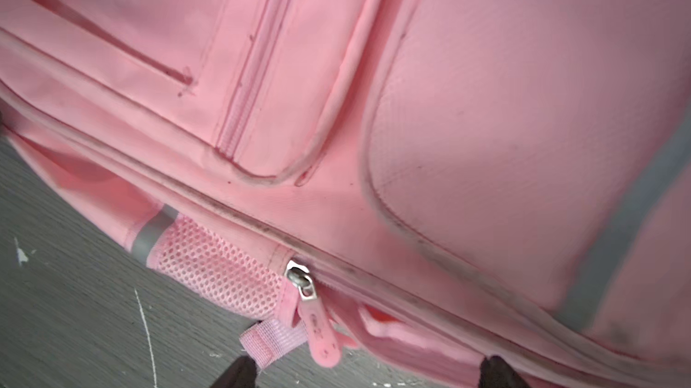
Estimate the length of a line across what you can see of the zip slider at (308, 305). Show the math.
Real span ≈ 4.7 cm
Opposite edges: (292, 260), (332, 367)
Span in pixels = √((332 - 292)² + (367 - 260)²) = 114 px
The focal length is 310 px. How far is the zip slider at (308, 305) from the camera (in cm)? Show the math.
Depth = focal length × real span / span in pixels = 310 × 4.7 / 114 = 12.8 cm
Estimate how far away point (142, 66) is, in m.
0.123
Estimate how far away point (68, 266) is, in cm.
22.8
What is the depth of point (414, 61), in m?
0.107
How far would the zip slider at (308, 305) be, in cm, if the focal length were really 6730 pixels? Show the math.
Depth = focal length × real span / span in pixels = 6730 × 4.7 / 114 = 277.5 cm
